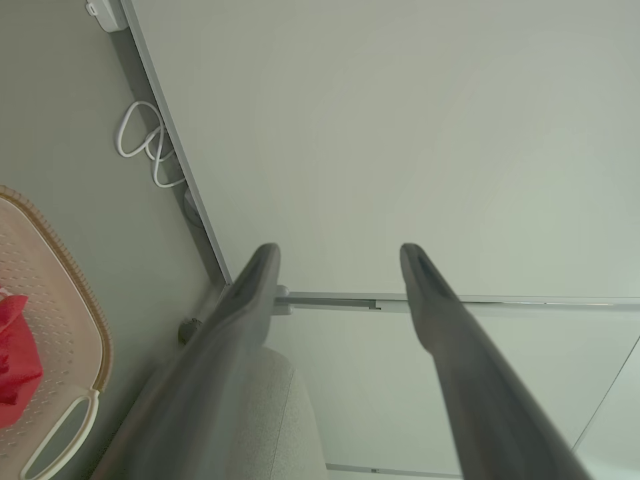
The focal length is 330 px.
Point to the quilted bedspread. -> I can't spot any quilted bedspread.
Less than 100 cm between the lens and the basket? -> Yep
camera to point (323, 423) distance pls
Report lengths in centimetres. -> Approximately 136.3 cm
